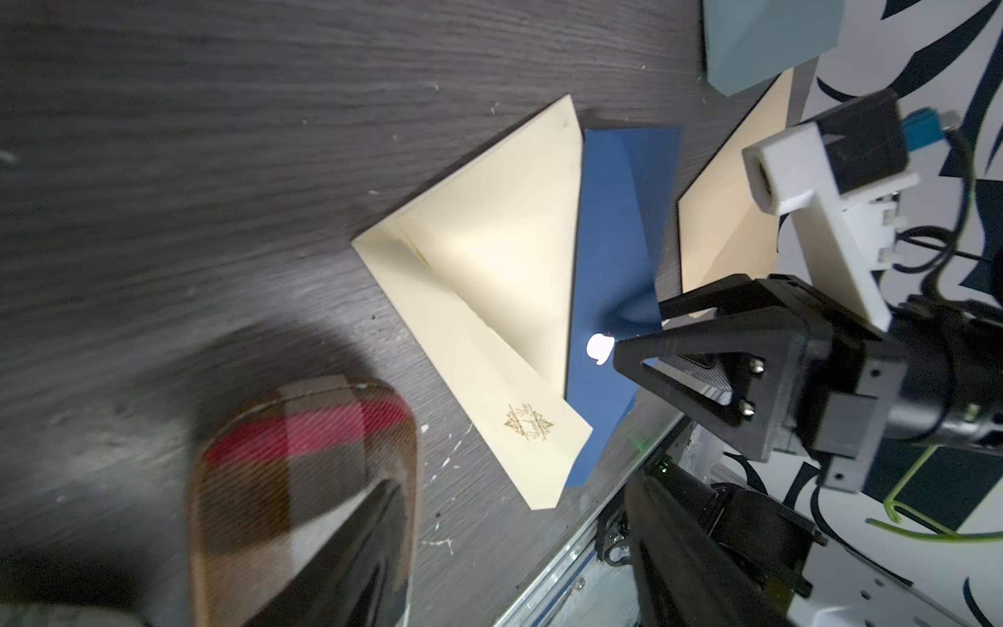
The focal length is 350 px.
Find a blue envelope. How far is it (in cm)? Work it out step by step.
Location: (632, 158)
Endpoints: (572, 302), (658, 309)
Span in the image = sqrt((658 - 572)^2 + (309 - 302)^2) = 86 px
True span ≈ 5.1 cm
Depth = focal length * true span / span in the image = 350 * 5.1 / 86 = 20.8 cm
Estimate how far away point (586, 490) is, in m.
0.312
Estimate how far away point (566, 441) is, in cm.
18.0
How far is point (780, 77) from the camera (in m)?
0.318
